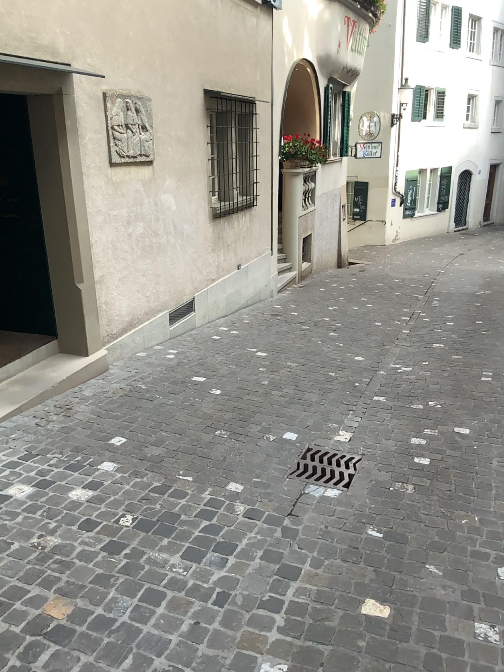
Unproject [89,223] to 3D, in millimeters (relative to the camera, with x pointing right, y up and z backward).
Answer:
(-1414, 923, -4883)

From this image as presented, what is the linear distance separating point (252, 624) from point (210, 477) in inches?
46.1

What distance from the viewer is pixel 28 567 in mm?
2338

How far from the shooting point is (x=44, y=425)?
3.78 metres

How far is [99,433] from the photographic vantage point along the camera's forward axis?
3.72 m

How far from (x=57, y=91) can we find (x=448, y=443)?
12.4ft

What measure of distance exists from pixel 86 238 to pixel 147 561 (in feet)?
10.2

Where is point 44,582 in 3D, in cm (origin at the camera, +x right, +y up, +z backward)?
(-83, -102, -225)

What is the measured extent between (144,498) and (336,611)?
46.9 inches

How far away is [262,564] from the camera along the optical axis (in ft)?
8.09

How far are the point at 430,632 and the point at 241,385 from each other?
9.57 ft

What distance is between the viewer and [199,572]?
7.83 ft

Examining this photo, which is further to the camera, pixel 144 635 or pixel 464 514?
pixel 464 514

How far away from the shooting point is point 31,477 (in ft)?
10.1

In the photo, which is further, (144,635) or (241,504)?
(241,504)

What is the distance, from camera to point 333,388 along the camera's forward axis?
4.88 m

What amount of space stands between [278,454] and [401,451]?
0.82m

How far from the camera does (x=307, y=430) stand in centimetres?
400

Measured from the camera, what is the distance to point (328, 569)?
96.1 inches

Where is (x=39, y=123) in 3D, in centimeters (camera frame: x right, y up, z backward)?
(-164, 159, -434)
